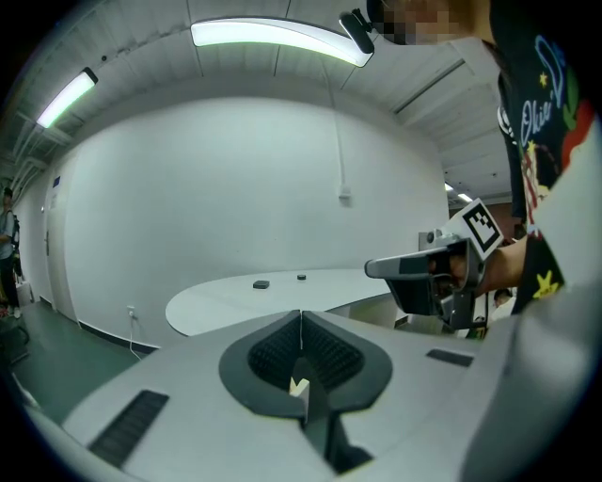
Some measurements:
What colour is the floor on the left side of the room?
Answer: The floor is dark green.
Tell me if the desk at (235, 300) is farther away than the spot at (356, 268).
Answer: no
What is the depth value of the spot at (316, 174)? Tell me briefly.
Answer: Somewhere near 100.5 centimeters.
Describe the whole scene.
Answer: A wide fisheye view shows a room with pale walls, pale tabletops and a dark gripper in the foreground. On the right, a person in a dark, colourfully decorated shirt holds a handheld device with a black-and-white square marker on it. Another person stands at the far left edge.
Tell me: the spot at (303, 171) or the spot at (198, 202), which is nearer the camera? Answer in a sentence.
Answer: The spot at (198, 202) sits closer.
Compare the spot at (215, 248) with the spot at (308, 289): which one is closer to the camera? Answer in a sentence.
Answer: The spot at (308, 289) is in front.
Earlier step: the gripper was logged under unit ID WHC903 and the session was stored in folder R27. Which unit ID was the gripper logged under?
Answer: The gripper was logged under unit ID WHC903.
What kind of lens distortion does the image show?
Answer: Strong fisheye distortion with dark corners
